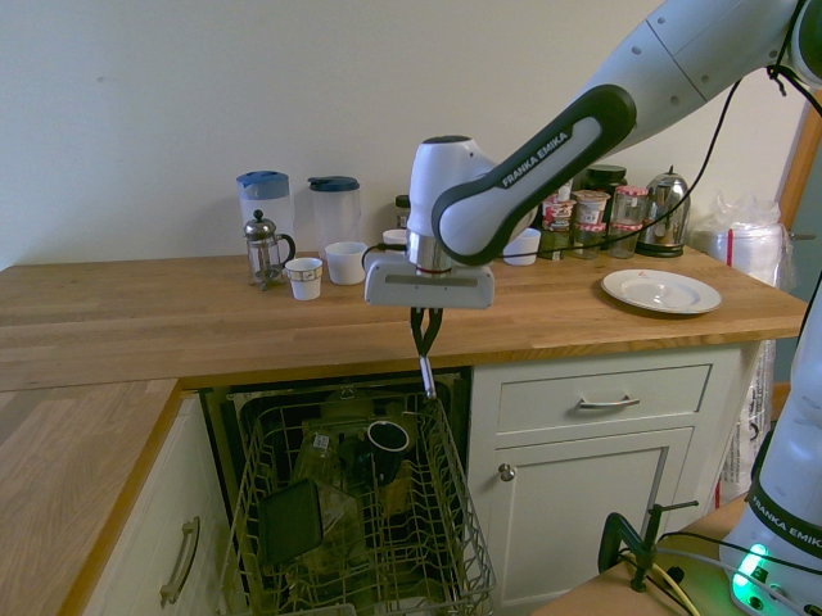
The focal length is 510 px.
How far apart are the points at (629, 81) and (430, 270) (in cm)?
35.2
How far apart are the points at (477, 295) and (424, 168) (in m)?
0.216
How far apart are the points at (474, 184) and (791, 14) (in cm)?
33.4
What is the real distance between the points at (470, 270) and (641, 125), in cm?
30.8
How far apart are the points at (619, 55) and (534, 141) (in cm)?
11.9
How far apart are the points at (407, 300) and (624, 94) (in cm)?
40.7
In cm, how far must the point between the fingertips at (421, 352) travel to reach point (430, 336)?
4.0
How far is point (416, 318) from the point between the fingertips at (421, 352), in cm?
7.2
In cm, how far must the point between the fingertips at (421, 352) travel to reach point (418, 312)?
8.3
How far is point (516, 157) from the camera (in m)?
0.560
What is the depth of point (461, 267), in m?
0.754
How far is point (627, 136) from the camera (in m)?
0.531
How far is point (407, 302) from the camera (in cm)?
79.3
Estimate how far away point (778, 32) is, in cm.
48.1
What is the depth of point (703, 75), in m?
0.502
